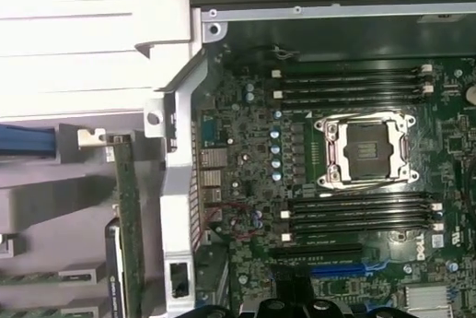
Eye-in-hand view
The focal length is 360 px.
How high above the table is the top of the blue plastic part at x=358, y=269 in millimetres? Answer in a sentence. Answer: It reaches 25 mm.
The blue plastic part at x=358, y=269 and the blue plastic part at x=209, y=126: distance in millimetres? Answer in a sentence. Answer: The distance is about 201 mm.
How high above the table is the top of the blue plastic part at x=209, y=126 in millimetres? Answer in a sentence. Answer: Its top is 28 mm up.
